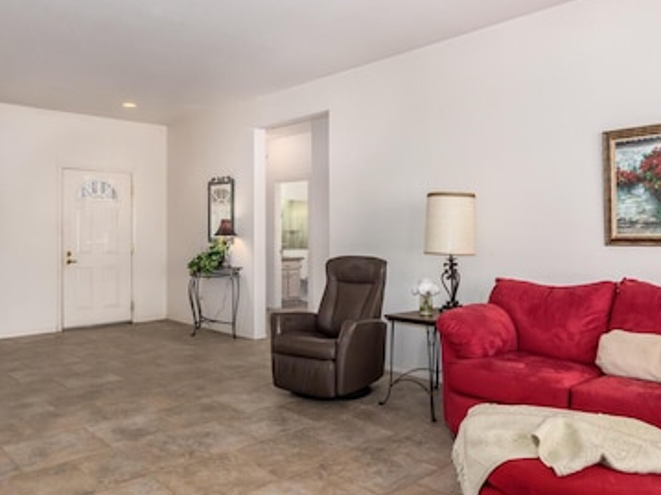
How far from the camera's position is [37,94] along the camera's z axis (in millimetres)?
5941

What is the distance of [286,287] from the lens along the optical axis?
9.61 m

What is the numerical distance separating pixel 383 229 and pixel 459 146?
1004 mm

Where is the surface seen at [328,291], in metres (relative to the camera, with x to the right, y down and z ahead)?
(-0.02, 0.36, 4.76)

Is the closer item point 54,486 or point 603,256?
point 54,486

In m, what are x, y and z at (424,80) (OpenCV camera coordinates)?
(0.76, -1.38, 4.70)

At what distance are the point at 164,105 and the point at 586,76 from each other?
4608 mm

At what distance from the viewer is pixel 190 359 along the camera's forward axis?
545 centimetres

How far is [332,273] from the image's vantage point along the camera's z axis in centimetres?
479

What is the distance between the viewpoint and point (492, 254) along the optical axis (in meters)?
4.29

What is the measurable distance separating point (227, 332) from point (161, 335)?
0.78 m

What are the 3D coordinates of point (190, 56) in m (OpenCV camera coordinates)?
(-1.20, -1.64, 4.79)

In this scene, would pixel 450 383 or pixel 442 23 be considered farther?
pixel 442 23

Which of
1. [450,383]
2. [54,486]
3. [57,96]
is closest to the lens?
[54,486]

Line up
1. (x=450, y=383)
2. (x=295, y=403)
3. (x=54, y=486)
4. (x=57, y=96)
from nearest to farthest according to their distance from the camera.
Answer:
(x=54, y=486)
(x=450, y=383)
(x=295, y=403)
(x=57, y=96)

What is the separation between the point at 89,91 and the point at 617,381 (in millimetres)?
5422

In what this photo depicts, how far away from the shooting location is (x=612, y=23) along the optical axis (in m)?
3.68

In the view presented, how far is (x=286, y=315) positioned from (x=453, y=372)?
160 centimetres

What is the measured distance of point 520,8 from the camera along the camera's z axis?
3.94 m

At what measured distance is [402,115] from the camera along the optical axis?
4.86 m

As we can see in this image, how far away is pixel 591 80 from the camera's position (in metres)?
3.78

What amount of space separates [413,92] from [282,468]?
318 cm

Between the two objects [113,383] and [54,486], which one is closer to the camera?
[54,486]
